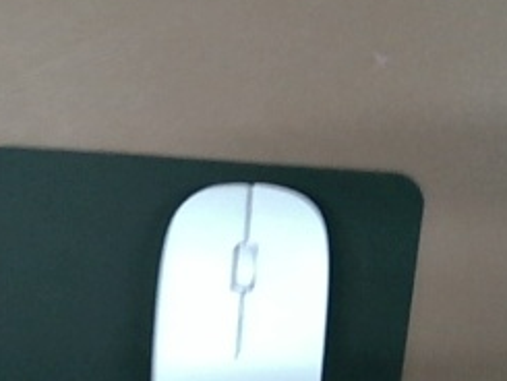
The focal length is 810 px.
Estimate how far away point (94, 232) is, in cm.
29.8
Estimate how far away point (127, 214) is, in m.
0.30
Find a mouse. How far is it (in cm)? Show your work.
Pixel: (245, 255)
Opposite edges: (153, 333), (324, 345)
Size in the image = √((324 - 153)² + (345 - 333)²) = 171 px
Physical size ≈ 6.0 cm
Distance from the camera = focal length · physical size / size in the image = 810 · 6.0 / 171 = 28.4 cm
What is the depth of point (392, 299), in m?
0.29
